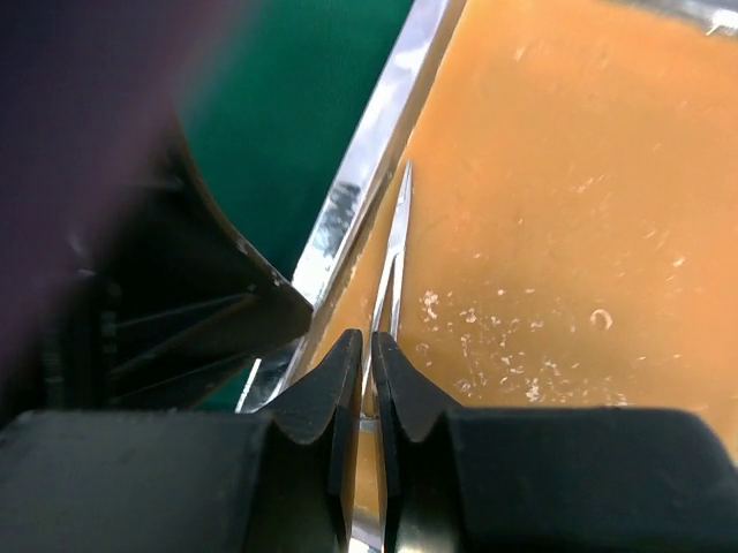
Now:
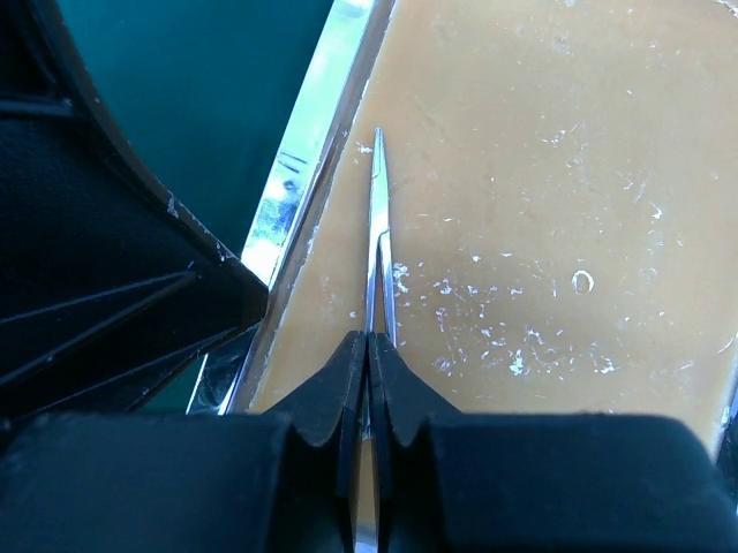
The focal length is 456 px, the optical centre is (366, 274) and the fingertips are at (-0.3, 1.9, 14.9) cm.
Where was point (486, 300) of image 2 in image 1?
[507, 330]
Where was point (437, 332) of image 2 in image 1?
[460, 356]
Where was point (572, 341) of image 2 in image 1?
[587, 375]
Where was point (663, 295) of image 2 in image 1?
[679, 338]
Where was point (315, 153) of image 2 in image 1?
[362, 192]
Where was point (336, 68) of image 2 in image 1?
[385, 118]
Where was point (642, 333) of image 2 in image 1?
[657, 373]
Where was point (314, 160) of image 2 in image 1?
[361, 198]
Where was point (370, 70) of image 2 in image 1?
[416, 121]
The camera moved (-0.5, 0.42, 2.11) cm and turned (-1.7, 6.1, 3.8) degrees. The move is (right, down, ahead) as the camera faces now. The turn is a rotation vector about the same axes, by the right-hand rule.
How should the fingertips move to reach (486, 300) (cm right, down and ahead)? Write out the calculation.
In image 1: (507, 330)
Lens distortion: small
Without the rotation = (507, 330) rotated by (1.7, -6.1, -3.8) degrees = (458, 307)
Parallax in x = 458 − 486 = -28 px
Pixels from centre = 458 − 366 = 92 px
Depth = (focal length × move right − pixels from centre × move ahead) / parallax = (456 × (-0.5) − 92 × 2.11) / (-28) = (-228 − 194.12) / (-28) = -422.12 / (-28) = 15.1 cm
Right of the camera = (x − centre x) × depth / focal length = (486 − 366) × 15.1 / 456 = 4.0 cm
Down from the camera = (y − centre y) × depth / focal length = (300 − 274) × 15.1 / 456 = 0.9 cm
From the fingertips = (right, down, depth) − fingertips = (4.0, 0.9, 15.1) − (-0.3, 1.9, 14.9) = (4.3, -1.0, 0.2) cm
Between the fingers? maybe
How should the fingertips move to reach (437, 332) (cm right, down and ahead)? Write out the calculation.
In image 1: (460, 356)
Lens distortion: small
Without the rotation = (460, 356) rotated by (1.7, -6.1, -3.8) degrees = (415, 336)
Parallax in x = 415 − 437 = -22 px
Pixels from centre = 415 − 366 = 49 px
Depth = (focal length × move right − pixels from centre × move ahead) / parallax = (456 × (-0.5) − 49 × 2.11) / (-22) = (-228 − 103.39) / (-22) = -331.39 / (-22) = 15.1 cm
Right of the camera = (x − centre x) × depth / focal length = (437 − 366) × 15.1 / 456 = 2.4 cm
Down from the camera = (y − centre y) × depth / focal length = (332 − 274) × 15.1 / 456 = 1.9 cm
From the fingertips = (right, down, depth) − fingertips = (2.4, 1.9, 15.1) − (-0.3, 1.9, 14.9) = (2.7, 0.0, 0.2) cm
Between the fingers? maybe
